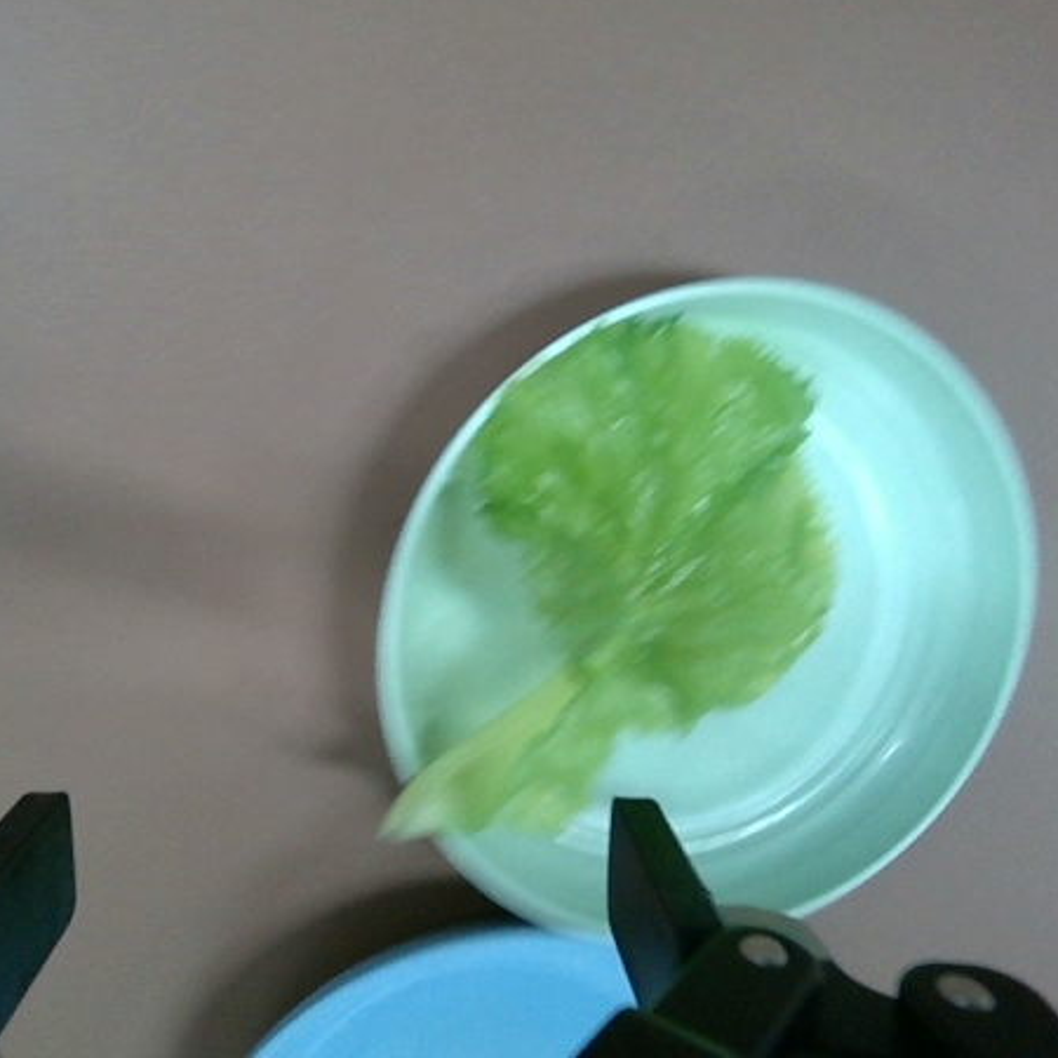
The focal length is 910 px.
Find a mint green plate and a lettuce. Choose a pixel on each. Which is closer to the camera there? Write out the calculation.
Mint green plate: pixel (800, 788), depth ~ 29.5 cm
Lettuce: pixel (638, 464), depth ~ 25.1 cm
Comparison: 25.1 < 29.5
Closer to the camera: lettuce
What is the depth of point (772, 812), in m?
0.294
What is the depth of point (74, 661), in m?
0.261
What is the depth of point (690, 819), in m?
0.292
